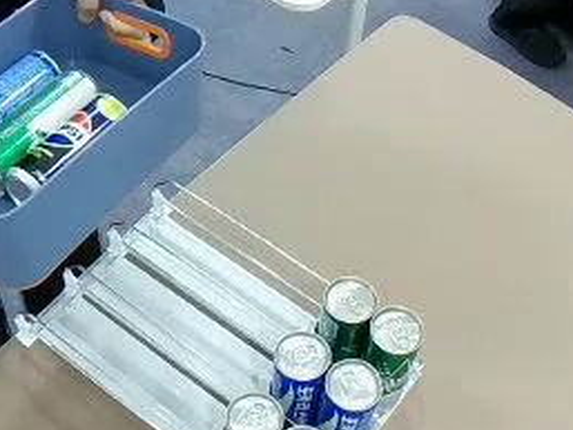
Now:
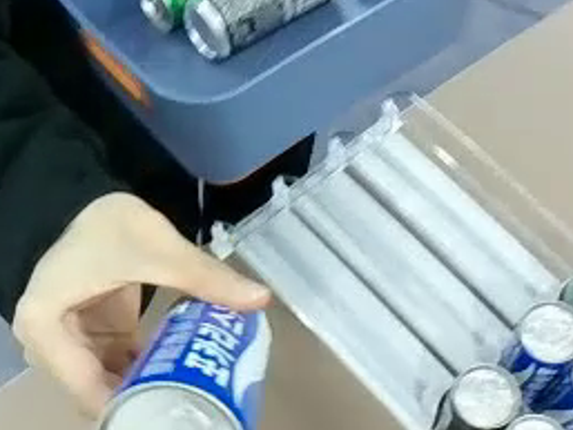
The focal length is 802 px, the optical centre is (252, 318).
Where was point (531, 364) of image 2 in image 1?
[290, 385]
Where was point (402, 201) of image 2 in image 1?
[176, 275]
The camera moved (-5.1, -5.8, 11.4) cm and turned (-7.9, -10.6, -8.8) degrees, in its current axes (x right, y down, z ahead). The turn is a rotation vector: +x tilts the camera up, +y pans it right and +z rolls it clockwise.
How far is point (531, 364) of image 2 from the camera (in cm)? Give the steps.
In image 1: (290, 385)
Lens distortion: too large to triangulate
Estimated depth ≈ 59.4 cm
